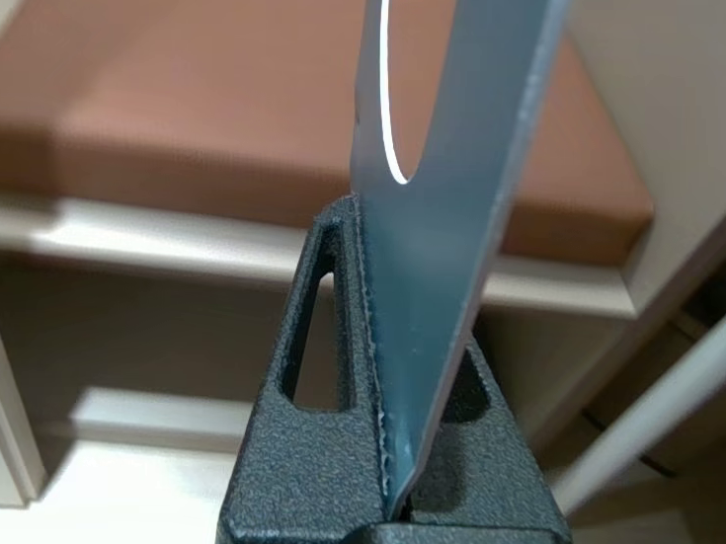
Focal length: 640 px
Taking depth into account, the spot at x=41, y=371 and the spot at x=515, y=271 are 639 mm apart.
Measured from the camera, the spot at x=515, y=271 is 672 mm away.
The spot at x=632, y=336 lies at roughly 698 mm from the camera.
